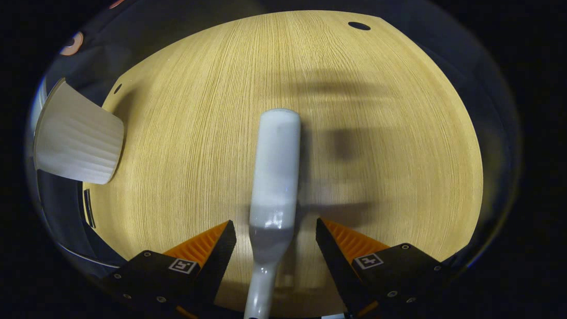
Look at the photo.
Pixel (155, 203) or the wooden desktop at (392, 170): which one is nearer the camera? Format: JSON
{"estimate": "wooden desktop at (392, 170)"}
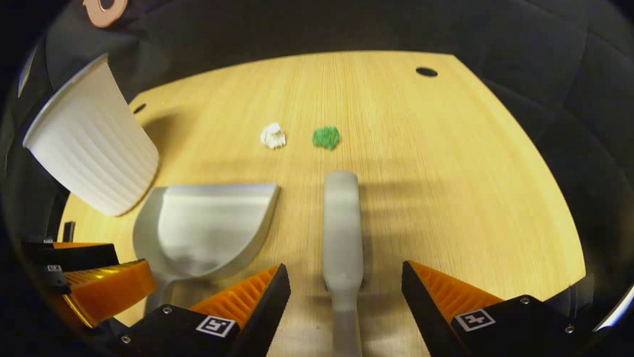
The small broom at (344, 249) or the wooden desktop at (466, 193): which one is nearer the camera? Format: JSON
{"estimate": "small broom"}
